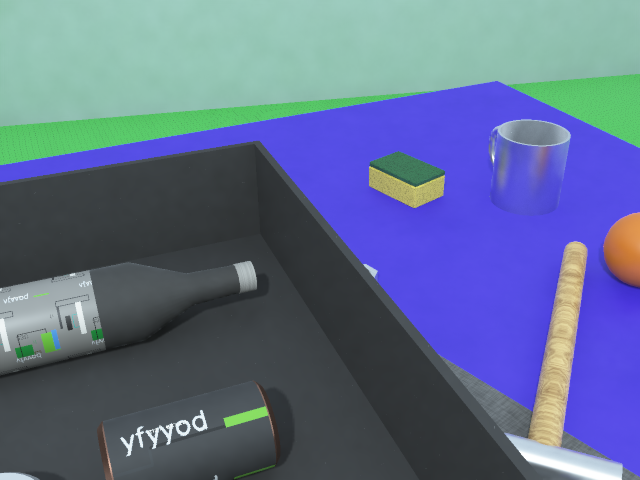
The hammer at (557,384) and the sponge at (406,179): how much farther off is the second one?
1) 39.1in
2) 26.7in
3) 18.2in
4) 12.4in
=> 4
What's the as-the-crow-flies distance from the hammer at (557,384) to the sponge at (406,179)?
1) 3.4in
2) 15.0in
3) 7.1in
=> 2
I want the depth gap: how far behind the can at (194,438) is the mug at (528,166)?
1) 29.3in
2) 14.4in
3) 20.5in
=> 2
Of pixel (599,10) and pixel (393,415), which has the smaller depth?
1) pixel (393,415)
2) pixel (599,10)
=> 1
